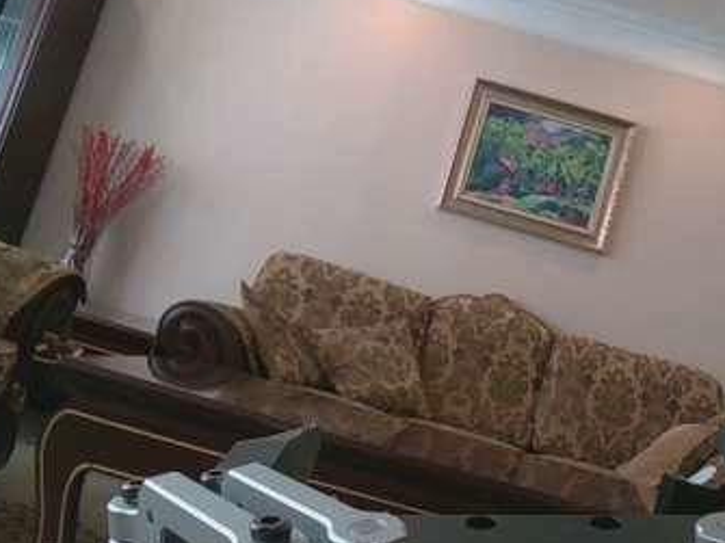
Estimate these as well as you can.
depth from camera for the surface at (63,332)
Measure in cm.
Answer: Looks like 276.4 cm.
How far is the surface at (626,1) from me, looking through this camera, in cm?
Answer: It's 375.5 cm away.
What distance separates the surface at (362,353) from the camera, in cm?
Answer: Roughly 332.4 cm.
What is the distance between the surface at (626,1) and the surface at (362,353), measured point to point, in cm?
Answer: ~203.1 cm
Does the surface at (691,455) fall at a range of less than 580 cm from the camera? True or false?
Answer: True.
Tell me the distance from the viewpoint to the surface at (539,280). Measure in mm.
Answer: Roughly 3799 mm.
